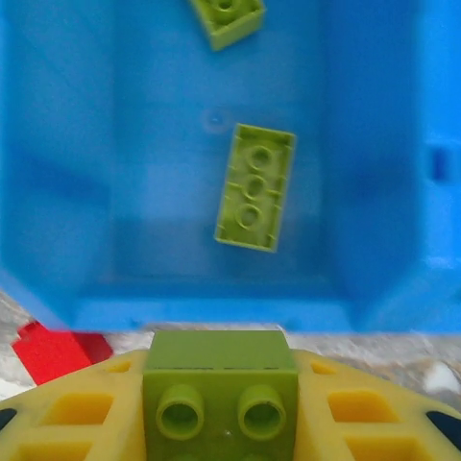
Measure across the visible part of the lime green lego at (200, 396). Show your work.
True size ≈ 2.8 cm
Endpoints: (143, 396), (297, 396)
Size in pixels = 297 − 143 = 154 px
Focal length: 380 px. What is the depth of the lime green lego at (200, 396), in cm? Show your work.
Depth = focal length × true size / size in pixels = 380 × 2.8 / 154 = 6.9 cm
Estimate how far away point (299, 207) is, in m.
0.221
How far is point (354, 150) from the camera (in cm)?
17.1
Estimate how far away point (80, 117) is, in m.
0.175
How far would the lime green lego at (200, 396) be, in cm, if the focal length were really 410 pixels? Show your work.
Depth = focal length × true size / size in pixels = 410 × 2.8 / 154 = 7.5 cm
